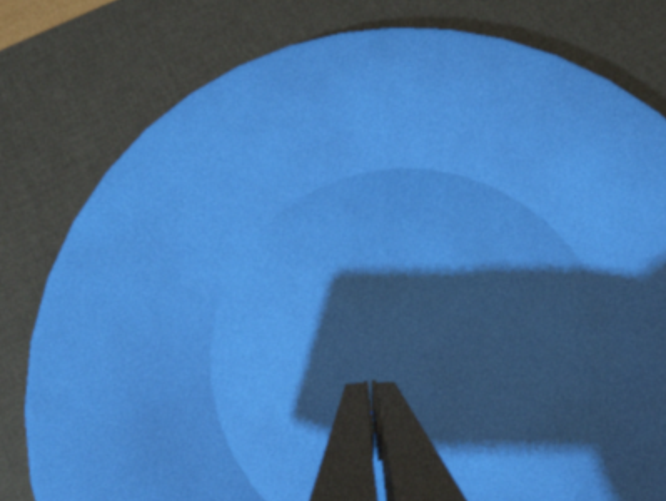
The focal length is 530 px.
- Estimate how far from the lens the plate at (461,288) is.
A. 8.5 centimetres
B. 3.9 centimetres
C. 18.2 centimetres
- C.
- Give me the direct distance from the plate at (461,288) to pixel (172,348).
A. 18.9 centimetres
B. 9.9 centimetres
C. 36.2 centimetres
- B.
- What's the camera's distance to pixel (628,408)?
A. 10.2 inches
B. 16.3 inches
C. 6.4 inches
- C.
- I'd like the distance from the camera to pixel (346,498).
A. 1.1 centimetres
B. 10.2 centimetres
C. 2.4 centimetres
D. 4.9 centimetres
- B.
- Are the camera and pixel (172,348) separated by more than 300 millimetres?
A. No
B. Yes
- A.
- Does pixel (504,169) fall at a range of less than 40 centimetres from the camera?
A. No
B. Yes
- B.
